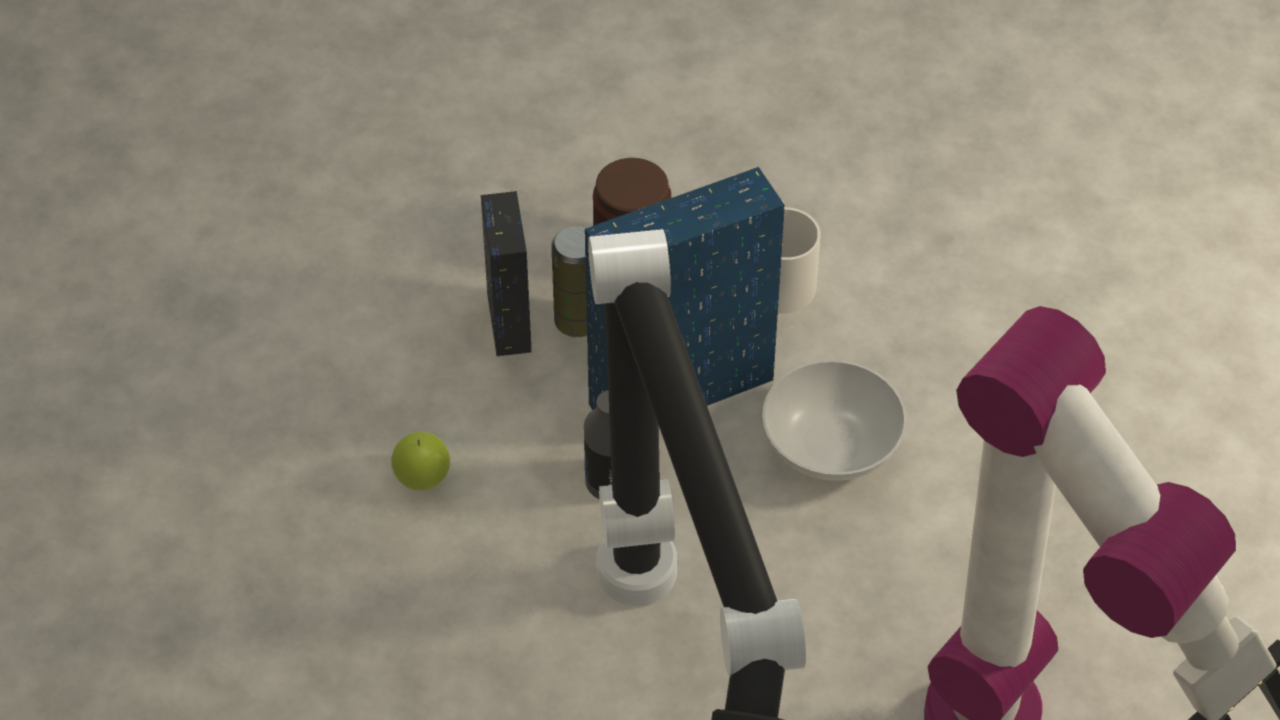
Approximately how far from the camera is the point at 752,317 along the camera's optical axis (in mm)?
2839

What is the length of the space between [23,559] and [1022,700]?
40.76 inches

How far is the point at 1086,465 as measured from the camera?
2.205m

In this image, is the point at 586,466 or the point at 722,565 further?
the point at 586,466

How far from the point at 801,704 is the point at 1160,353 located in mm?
610

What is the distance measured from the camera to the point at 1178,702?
8.831 ft

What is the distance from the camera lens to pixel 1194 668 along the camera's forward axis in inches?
89.66

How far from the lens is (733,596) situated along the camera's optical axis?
2.421 metres

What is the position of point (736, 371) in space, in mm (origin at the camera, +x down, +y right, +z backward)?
(12, 104, -2900)

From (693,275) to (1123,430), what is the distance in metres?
0.521

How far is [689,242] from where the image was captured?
2694 millimetres

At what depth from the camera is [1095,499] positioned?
86.65 inches

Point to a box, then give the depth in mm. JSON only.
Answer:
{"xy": [506, 273], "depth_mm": 2858}

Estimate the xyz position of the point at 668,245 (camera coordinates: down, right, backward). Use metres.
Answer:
(-0.114, 0.028, -2.684)

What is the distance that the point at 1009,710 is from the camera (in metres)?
2.612

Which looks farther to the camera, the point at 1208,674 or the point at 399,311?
the point at 399,311

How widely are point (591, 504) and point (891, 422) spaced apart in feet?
1.093

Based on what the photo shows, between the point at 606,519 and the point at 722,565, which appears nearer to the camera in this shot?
the point at 722,565
